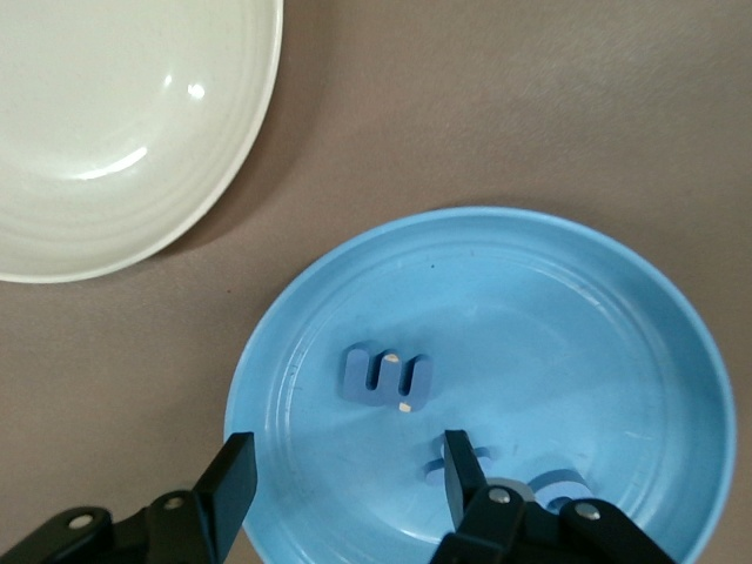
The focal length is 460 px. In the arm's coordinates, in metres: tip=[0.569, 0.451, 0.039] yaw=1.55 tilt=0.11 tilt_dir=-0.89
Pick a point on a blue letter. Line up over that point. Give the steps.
Blue letter: at (387, 376)
Going straight down, the gripper lands at: (359, 406)
Gap right in the image ≈ 0.012 m
Gap up in the image ≈ 0.015 m
Image right, in the arm's axes = (cos(yaw), sin(yaw)) = (cos(1.55), sin(1.55)) = (0.021, 1.000)
Image up, in the arm's axes = (-sin(yaw), cos(yaw)) = (-1.000, 0.021)
Move = gap right · image right + gap up · image up = 0.012 · (0.021, 1.000) + 0.015 · (-1.000, 0.021) = (-0.015, 0.012) m
Target = tip + move = (0.569, 0.451) + (-0.015, 0.012) = (0.554, 0.463) m
Length of the move = √((-0.015)² + 0.012²) = 0.019 m
Lined up before moving (within 0.02 m)? 0.019 < 0.02, so yes
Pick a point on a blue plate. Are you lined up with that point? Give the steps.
Blue plate: at (586, 317)
Going straight down, the gripper lands at: (359, 406)
Gap right in the image ≈ 0.094 m
Gap up in the image ≈ 0.041 m
Image right, in the arm's axes = (cos(yaw), sin(yaw)) = (cos(1.55), sin(1.55)) = (0.021, 1.000)
Image up, in the arm's axes = (-sin(yaw), cos(yaw)) = (-1.000, 0.021)
Move = gap right · image right + gap up · image up = 0.094 · (0.021, 1.000) + 0.041 · (-1.000, 0.021) = (-0.039, 0.095) m
Target = tip + move = (0.569, 0.451) + (-0.039, 0.095) = (0.530, 0.546) m
Length of the move = √((-0.039)² + 0.095²) = 0.103 m
Lined up (within 0.02 m)? 0.103 ≥ 0.02, so no
